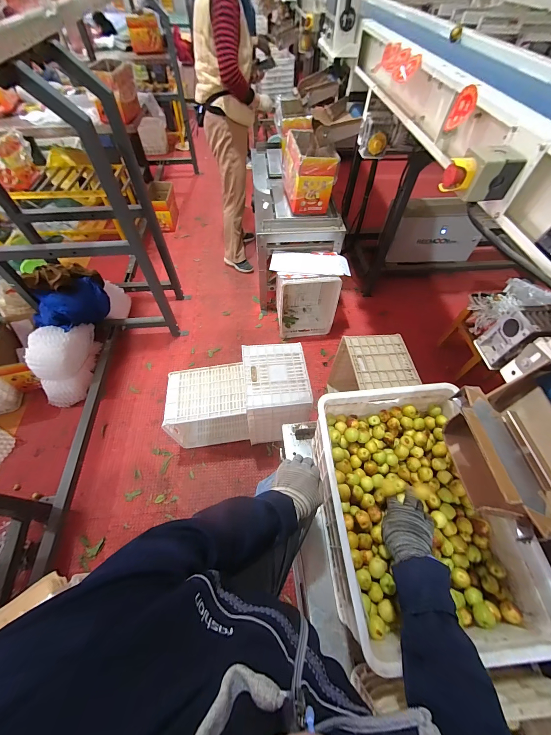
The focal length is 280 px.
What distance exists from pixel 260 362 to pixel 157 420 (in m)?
0.81

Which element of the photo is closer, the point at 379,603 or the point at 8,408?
the point at 379,603

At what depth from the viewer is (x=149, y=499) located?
139.9cm

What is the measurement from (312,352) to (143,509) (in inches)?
52.67

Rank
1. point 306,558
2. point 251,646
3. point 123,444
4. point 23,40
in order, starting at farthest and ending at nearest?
point 123,444, point 23,40, point 306,558, point 251,646

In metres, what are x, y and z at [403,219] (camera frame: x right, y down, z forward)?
(0.901, -1.042, 1.967)

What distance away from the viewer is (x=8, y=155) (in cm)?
173.0

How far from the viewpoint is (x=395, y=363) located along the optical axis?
1.29 metres

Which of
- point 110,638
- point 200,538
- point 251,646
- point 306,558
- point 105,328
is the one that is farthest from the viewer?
point 105,328

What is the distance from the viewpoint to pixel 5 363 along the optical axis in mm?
1642

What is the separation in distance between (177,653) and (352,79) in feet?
6.40

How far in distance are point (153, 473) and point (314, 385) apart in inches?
41.38

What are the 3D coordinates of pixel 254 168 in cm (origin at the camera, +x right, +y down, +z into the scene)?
(-14.7, -141.8, 198.8)

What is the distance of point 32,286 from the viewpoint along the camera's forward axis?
4.991ft

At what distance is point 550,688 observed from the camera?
1.535 feet

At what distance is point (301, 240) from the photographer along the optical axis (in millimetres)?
1740

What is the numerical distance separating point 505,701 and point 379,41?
188.6 centimetres

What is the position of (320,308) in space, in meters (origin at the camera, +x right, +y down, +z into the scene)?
(0.329, -0.433, 2.053)

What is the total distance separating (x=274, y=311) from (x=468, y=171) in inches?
61.85

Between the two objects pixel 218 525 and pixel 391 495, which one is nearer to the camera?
pixel 218 525

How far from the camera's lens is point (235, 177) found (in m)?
1.76

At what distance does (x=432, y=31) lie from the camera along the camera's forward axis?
1158mm

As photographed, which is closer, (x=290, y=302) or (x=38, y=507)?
(x=38, y=507)
